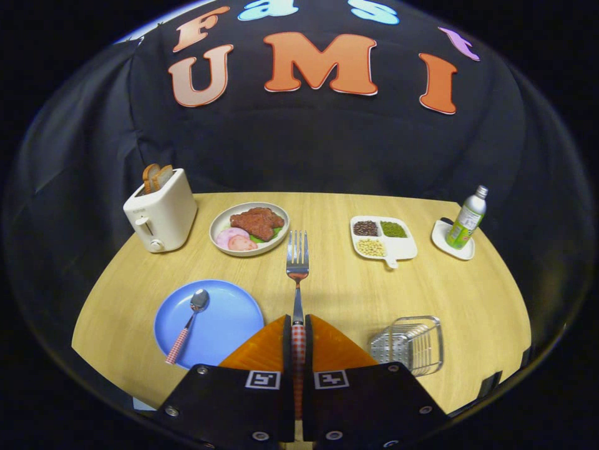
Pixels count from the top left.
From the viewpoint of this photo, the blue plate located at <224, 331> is 278 mm away.
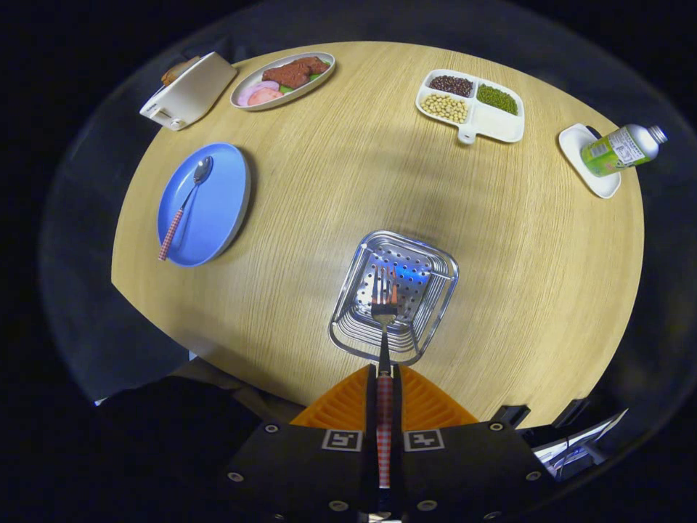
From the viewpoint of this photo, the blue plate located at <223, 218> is 296 mm away.
